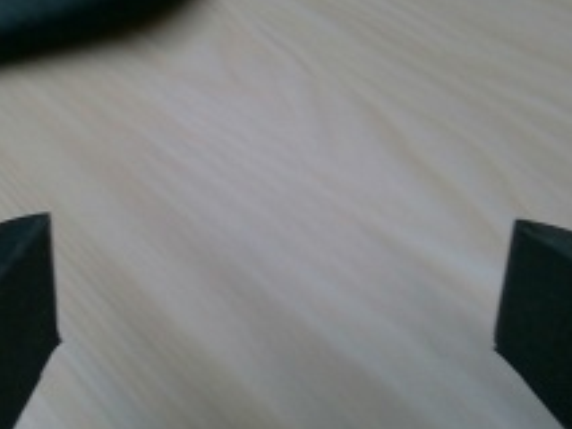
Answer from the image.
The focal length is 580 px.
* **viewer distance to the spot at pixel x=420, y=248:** 16.1 cm
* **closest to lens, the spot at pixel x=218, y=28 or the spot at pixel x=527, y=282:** the spot at pixel x=527, y=282
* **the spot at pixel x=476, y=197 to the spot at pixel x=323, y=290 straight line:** 5.4 cm
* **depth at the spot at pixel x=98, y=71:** 19.3 cm
